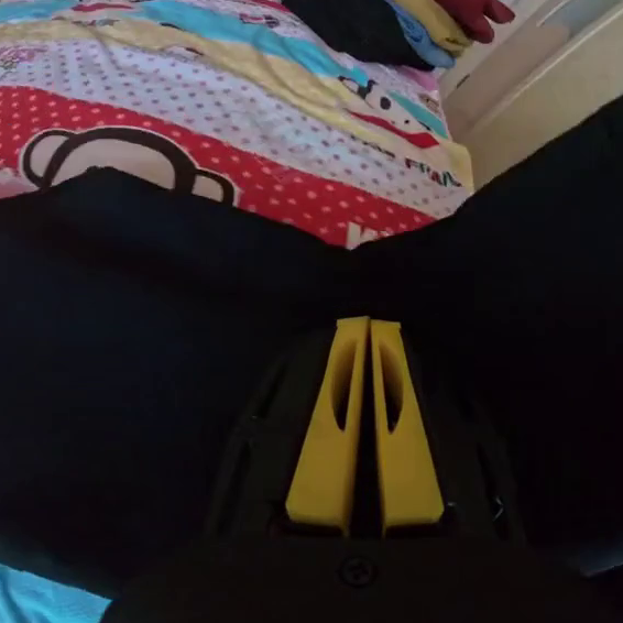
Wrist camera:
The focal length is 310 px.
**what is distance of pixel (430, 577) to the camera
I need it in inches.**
1.5

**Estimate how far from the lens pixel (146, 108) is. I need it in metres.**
0.275

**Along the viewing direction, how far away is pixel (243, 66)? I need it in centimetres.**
35.4

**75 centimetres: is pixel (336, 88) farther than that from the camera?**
no

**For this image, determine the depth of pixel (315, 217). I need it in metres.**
0.285

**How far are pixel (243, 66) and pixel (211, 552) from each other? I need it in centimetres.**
49.5

